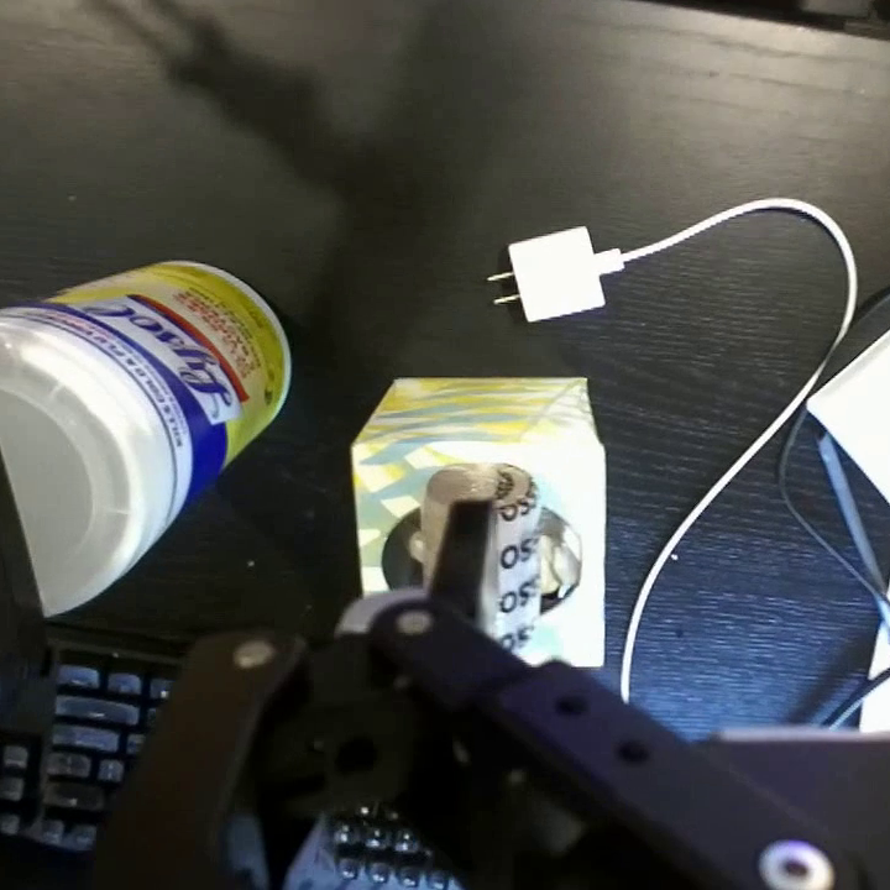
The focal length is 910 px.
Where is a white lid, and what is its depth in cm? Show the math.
Pixel: (90, 467)
Endpoints: (42, 327), (120, 574)
Size in the image = √((120 − 42)² + (574 − 327)²) = 259 px
True size ≈ 9.5 cm
Depth = focal length × true size / size in the image = 910 × 9.5 / 259 = 33.4 cm
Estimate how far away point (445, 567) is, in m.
0.13
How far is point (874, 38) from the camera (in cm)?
48.2
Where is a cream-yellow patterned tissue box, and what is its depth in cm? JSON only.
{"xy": [448, 422], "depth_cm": 43.1}
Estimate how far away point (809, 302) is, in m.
0.52
